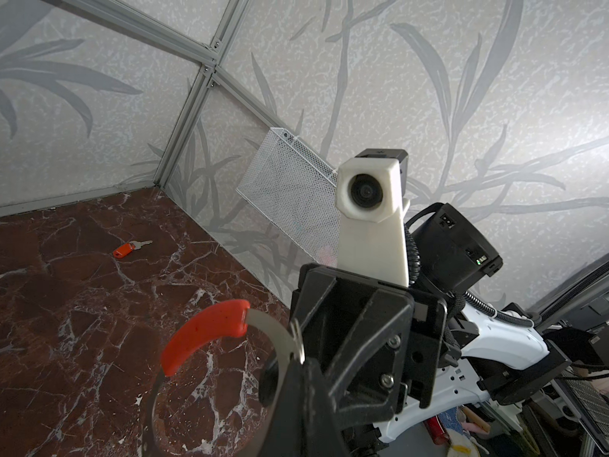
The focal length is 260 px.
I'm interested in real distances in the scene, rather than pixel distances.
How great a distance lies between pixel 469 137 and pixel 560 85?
0.574 ft

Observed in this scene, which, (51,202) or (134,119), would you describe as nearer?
(51,202)

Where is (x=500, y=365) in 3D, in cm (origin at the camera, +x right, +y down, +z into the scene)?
(29.1, 18.9, 38.1)

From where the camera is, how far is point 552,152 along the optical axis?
55.6cm

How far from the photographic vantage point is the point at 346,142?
26.20 inches

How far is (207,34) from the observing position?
2.043ft

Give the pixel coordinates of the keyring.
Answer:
[204,336]

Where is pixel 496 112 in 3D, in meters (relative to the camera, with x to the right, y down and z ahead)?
(0.423, -0.238, 0.564)

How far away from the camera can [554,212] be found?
0.586 meters

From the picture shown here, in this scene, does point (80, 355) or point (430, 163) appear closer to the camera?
point (80, 355)

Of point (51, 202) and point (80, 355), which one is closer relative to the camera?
point (80, 355)

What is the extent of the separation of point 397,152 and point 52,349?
1.756 feet

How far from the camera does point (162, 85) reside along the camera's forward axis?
24.33 inches

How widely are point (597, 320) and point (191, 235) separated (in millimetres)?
1046

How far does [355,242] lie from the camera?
0.173m

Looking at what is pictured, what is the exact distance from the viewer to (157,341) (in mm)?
481

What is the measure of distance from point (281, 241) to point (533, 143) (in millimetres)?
653

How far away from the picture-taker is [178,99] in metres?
0.688
